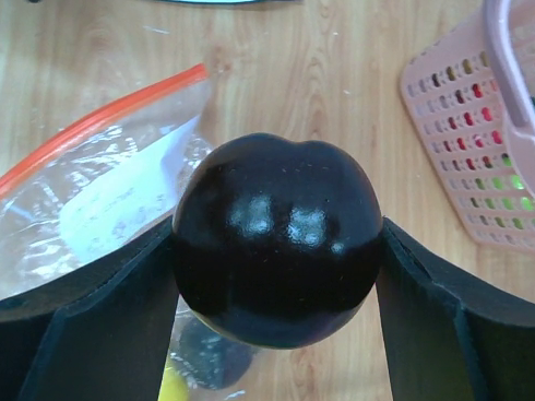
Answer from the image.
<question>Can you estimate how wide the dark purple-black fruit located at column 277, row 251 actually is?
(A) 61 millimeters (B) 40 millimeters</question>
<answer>(A)</answer>
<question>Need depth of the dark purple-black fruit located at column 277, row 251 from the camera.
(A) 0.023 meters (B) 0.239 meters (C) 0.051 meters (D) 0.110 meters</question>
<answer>(D)</answer>
